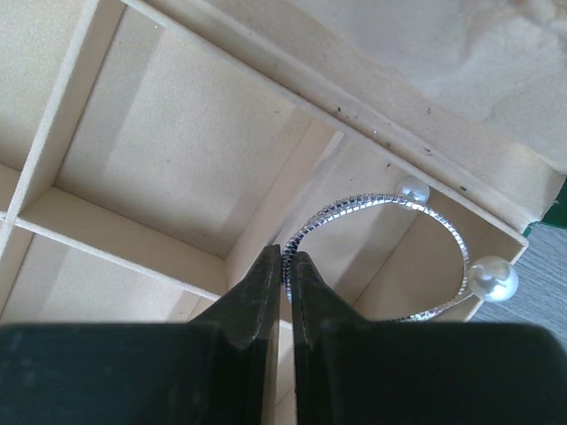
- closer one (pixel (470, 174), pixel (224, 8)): pixel (224, 8)
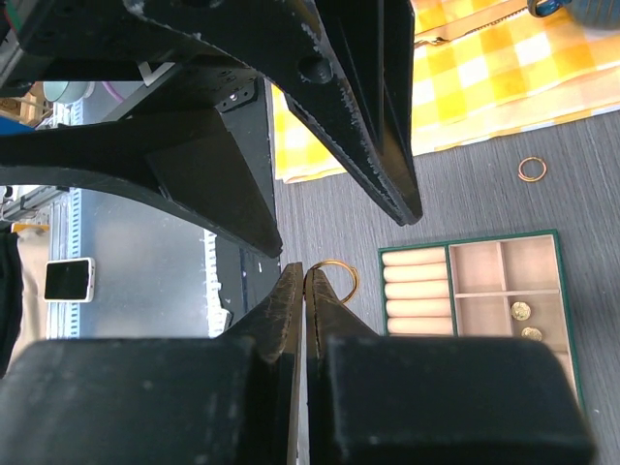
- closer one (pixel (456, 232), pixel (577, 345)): pixel (577, 345)
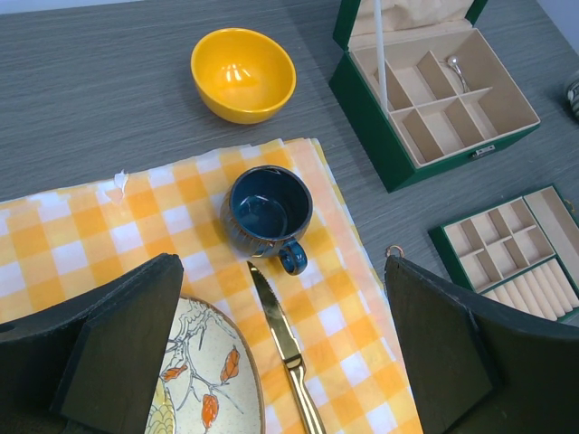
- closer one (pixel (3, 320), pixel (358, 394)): pixel (3, 320)
